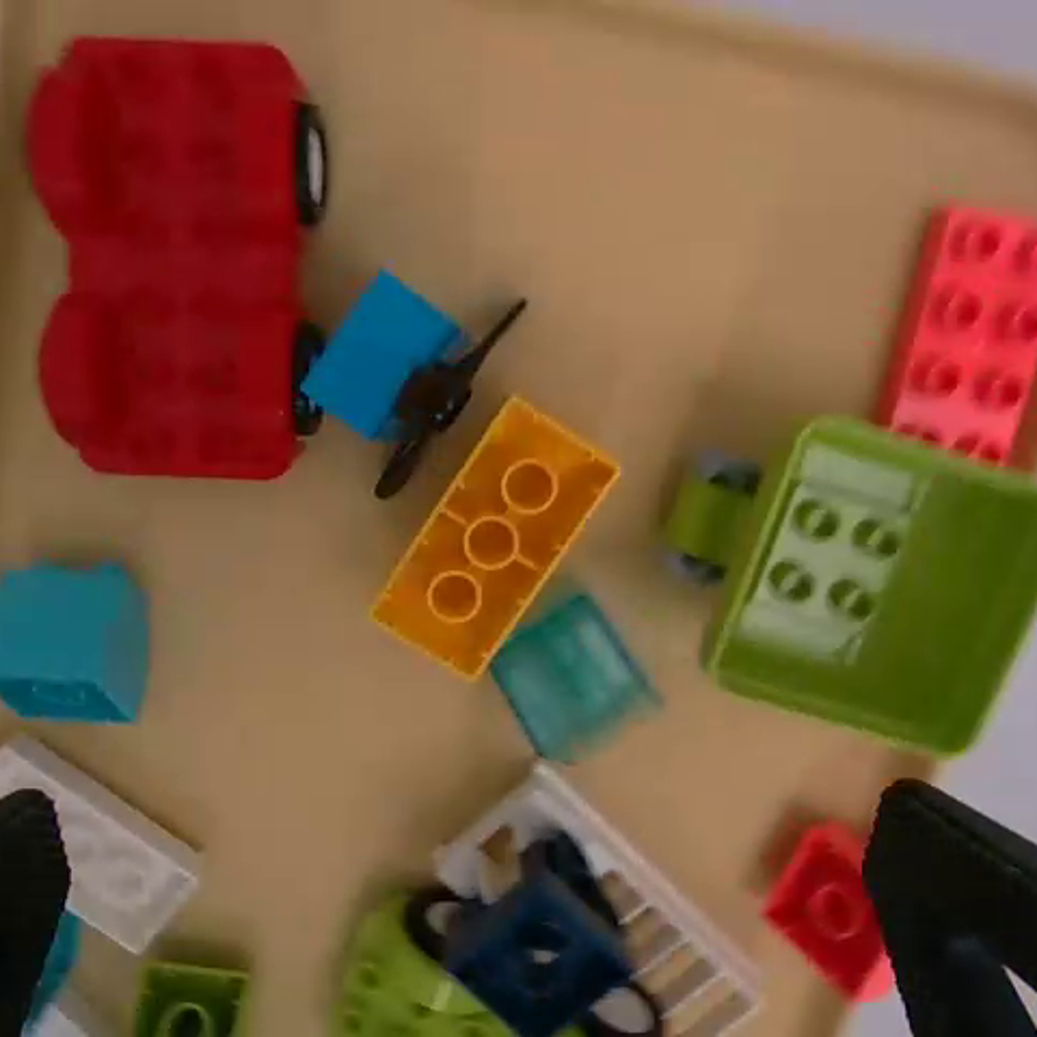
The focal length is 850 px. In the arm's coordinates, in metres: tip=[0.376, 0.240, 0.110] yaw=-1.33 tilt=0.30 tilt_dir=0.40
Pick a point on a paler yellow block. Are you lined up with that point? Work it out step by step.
Paler yellow block: pixel (530, 485)
Spot straight below the gripper: (490, 591)
Gap right in the image ≈ 0.010 m
Gap up in the image ≈ 0.026 m
Image right, in the arm's axes = (cos(yaw), sin(yaw)) = (cos(-1.33), sin(-1.33)) = (0.238, -0.971)
Image up, in the arm's axes = (-sin(yaw), cos(yaw)) = (0.971, 0.238)
Move = gap right × image right + gap up × image up = 0.010 × (0.238, -0.971) + 0.026 × (0.971, 0.238) = (0.028, -0.004) m
New position = tip + move = (0.376, 0.240) + (0.028, -0.004) = (0.404, 0.236) m
Distance to move = √(0.028² + (-0.004)²) = 0.028 m
Lined up (within 0.02 m)? 0.028 ≥ 0.02, so no
